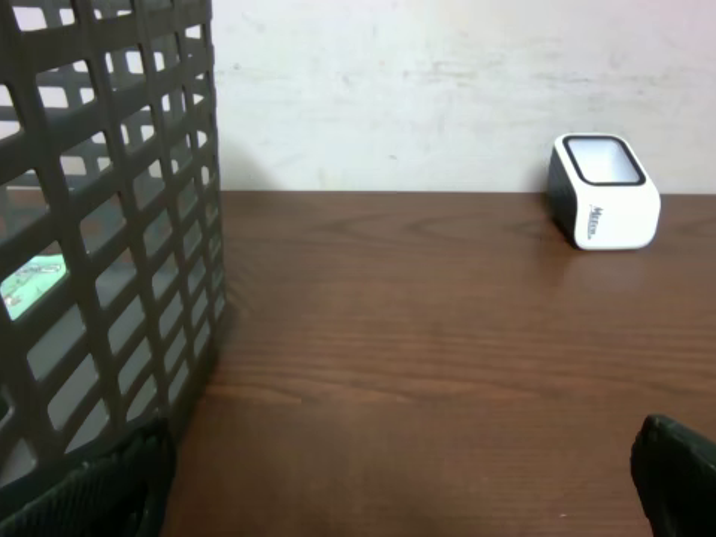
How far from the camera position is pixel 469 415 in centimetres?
30.6

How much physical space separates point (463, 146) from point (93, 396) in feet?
1.611

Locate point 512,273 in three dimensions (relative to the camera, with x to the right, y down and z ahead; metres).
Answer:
(0.145, 0.005, 0.444)

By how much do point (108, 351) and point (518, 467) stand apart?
0.220 metres

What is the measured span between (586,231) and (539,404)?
9.09 inches

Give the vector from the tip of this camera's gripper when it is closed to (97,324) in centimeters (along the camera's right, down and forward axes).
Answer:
(-10.8, -1.2, 10.2)

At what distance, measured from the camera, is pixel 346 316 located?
0.398 metres

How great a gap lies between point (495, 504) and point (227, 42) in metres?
0.517

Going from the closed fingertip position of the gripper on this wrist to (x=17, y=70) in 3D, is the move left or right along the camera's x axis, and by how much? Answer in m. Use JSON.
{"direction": "left", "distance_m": 0.098}

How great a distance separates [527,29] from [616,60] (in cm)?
11.1

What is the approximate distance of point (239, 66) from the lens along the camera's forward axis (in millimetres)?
551

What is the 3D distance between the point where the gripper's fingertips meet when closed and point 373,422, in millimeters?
219

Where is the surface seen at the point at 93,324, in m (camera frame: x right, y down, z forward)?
(-0.100, 0.021, 0.193)

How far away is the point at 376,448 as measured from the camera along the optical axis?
288mm

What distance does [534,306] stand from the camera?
400 mm

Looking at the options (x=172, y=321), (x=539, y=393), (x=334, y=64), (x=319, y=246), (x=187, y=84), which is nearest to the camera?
(x=187, y=84)

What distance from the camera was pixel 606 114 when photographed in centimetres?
55.2

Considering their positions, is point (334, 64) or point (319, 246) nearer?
point (319, 246)

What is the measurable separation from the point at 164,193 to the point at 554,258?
361 mm

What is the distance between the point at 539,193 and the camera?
1.964 feet

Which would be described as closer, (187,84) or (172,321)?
(187,84)

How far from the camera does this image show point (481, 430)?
11.62 inches

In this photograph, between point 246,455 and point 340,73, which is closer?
point 246,455

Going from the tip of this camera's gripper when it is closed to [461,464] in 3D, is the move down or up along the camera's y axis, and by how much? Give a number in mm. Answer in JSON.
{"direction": "down", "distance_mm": 80}

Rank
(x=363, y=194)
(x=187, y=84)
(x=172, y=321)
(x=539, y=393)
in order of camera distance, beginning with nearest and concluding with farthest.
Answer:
(x=187, y=84), (x=172, y=321), (x=539, y=393), (x=363, y=194)

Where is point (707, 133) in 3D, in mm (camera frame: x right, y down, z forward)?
(431, -167, 556)

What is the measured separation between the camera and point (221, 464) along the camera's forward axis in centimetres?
28.4
